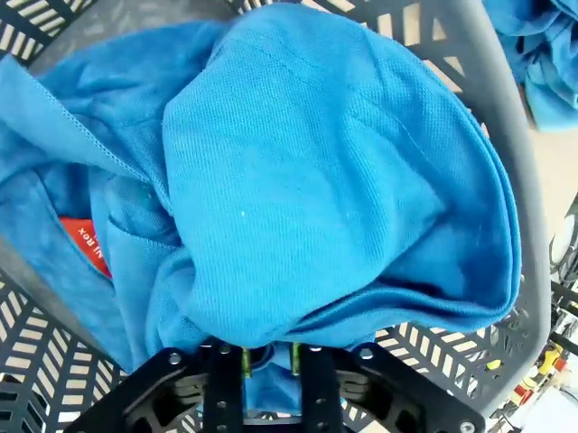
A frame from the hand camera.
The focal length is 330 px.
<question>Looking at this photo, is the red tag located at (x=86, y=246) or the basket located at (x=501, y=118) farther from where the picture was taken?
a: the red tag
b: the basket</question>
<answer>a</answer>
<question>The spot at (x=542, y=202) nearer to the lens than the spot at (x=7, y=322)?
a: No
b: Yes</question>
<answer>b</answer>
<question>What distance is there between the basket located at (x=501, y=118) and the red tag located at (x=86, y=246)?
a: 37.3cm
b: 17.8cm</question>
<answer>b</answer>
